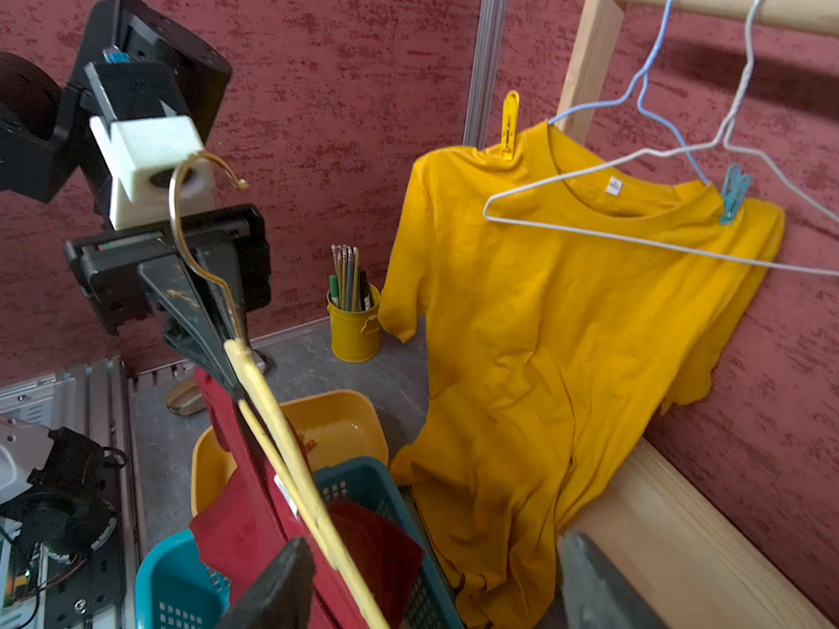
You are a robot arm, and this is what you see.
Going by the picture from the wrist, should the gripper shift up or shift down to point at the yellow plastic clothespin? up
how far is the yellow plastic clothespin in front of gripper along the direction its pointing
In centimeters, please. 37.6
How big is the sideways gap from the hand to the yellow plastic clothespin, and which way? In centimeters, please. right by 7.3
